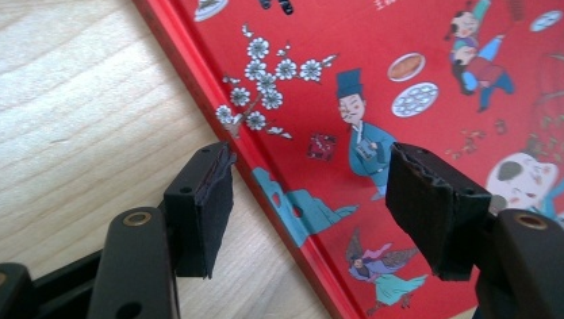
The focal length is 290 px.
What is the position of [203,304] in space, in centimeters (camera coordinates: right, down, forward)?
(-2.8, 5.2, 10.5)

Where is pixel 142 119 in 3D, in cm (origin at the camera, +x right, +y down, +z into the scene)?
(-4.7, -1.3, 9.8)

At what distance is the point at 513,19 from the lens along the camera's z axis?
0.359 ft

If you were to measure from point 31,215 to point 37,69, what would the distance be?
1.63 inches

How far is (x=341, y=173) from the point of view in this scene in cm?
10.7

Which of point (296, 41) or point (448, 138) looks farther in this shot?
point (448, 138)

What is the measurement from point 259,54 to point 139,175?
0.182ft

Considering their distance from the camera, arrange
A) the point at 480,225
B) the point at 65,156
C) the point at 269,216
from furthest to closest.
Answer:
the point at 269,216 → the point at 65,156 → the point at 480,225

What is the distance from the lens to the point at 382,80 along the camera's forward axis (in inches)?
4.16

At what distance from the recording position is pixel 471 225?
0.208ft

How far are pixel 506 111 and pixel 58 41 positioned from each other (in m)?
0.17

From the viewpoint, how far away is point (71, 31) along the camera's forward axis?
0.09 meters

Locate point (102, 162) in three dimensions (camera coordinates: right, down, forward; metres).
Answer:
(-0.056, 0.001, 0.091)

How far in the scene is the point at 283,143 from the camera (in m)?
0.10

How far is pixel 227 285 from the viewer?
0.11m

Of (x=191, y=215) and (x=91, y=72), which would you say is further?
(x=91, y=72)

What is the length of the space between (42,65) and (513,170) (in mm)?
183

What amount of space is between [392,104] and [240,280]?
3.48 inches

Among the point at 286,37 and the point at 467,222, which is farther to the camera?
the point at 286,37

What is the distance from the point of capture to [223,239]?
111mm

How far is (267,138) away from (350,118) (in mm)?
31

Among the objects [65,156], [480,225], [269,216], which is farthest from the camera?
[269,216]

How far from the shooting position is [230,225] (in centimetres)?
11.3
